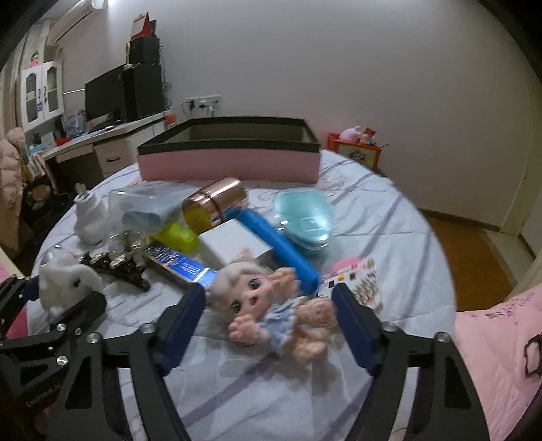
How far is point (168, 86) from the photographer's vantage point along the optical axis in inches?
42.50

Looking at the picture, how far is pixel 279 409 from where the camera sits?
80mm

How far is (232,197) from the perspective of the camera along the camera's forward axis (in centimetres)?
19.4

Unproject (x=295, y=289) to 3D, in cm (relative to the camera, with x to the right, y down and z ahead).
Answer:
(1.6, 3.2, 11.3)

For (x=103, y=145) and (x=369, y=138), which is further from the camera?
(x=369, y=138)

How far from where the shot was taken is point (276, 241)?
0.158 m

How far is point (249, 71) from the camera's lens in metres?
1.023

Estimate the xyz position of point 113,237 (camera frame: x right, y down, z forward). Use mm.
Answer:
(-141, 5, 155)

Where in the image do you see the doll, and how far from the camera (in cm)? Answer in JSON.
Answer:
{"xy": [268, 312], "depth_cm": 10.6}

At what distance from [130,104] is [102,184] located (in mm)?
1031

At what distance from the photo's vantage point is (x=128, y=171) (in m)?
0.324

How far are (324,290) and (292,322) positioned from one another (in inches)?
1.72

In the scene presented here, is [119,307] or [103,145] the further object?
[103,145]

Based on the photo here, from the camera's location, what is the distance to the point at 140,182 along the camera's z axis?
28.7 centimetres

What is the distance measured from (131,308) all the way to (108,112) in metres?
1.700

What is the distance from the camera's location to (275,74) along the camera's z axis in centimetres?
102.9

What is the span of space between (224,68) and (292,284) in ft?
4.705

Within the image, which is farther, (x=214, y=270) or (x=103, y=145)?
(x=103, y=145)
